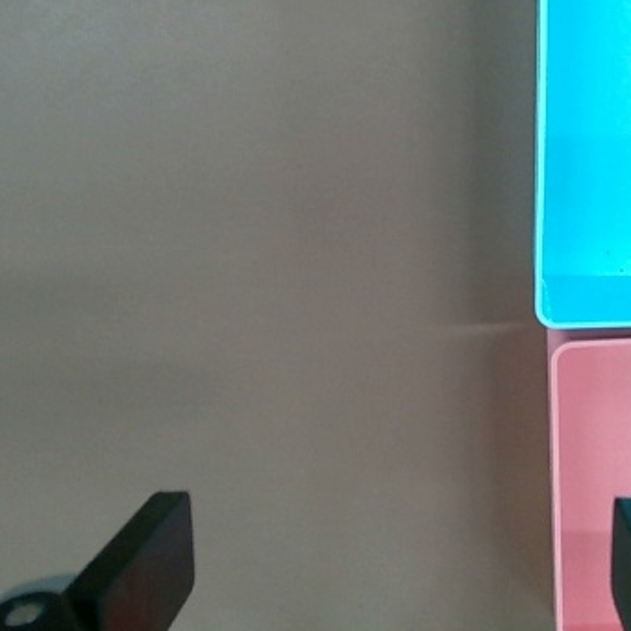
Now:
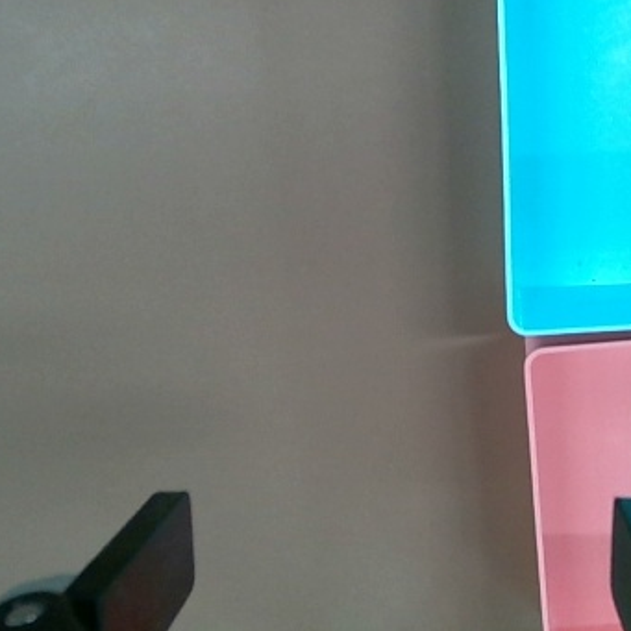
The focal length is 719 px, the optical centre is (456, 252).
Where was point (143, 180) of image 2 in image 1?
[151, 149]
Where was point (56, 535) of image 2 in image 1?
[52, 516]
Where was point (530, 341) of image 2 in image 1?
[556, 333]
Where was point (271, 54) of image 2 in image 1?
[290, 19]
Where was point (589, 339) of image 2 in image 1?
[619, 333]
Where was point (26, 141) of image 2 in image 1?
[27, 104]
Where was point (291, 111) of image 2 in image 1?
[310, 81]
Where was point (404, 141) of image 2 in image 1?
[429, 117]
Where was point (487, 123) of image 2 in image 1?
[518, 100]
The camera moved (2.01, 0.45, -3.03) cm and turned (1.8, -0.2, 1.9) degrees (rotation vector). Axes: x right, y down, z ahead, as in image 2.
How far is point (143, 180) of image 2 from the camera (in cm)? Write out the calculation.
In image 1: (151, 149)
Lens distortion: small
With the camera's turn undone = (151, 149) rotated by (-1.8, 0.2, -1.9) degrees = (152, 182)
Parallax in x = 152 - 143 = 9 px, too small to triangulate
Estimated depth ~ 59.0 cm
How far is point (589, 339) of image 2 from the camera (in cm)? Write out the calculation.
In image 1: (619, 333)
Lens distortion: small
With the camera's turn undone = (619, 333) rotated by (-1.8, 0.2, -1.9) degrees = (625, 351)
Parallax in x = 625 - 589 = 36 px
Pixels from centre = 625 - 456 = 169 px
Depth = (focal length * move right - pixels from centre * move ahead) / parallax = (719 * 2.01 - 169 * (-3.03)) / 36 = (1445.19 - (-512.07)) / 36 = 1957.26 / 36 = 54.4 cm
